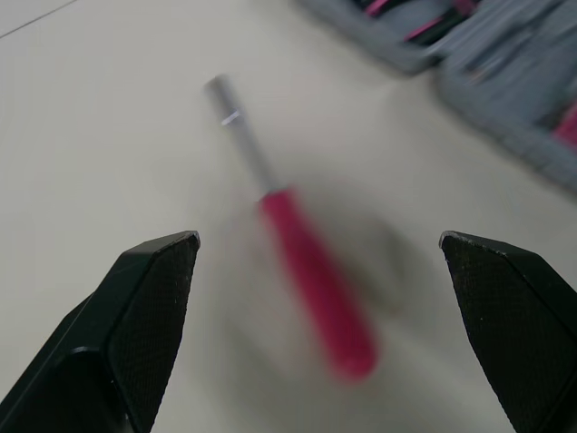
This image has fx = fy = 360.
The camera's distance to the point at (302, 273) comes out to 15.3 centimetres.
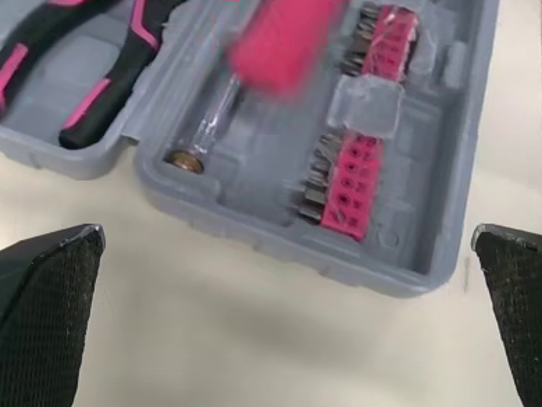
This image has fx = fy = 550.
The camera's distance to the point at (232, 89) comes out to 22.8 centimetres.
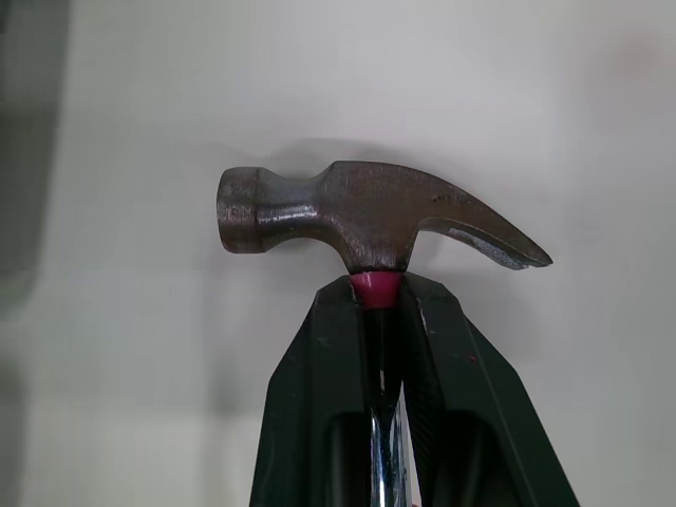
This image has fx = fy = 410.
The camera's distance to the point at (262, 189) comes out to 9.3 centimetres.
